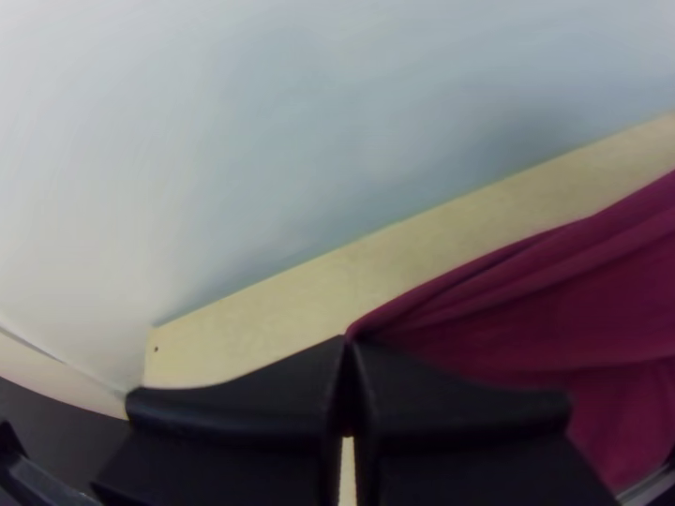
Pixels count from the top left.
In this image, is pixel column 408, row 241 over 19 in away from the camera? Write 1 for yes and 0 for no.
0

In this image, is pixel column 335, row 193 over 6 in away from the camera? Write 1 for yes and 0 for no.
1

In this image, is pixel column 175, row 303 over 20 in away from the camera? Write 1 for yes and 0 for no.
0

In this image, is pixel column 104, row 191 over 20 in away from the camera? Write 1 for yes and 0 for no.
0

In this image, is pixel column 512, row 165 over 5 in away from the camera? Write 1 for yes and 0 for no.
1

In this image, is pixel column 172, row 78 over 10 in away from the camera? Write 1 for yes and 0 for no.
0

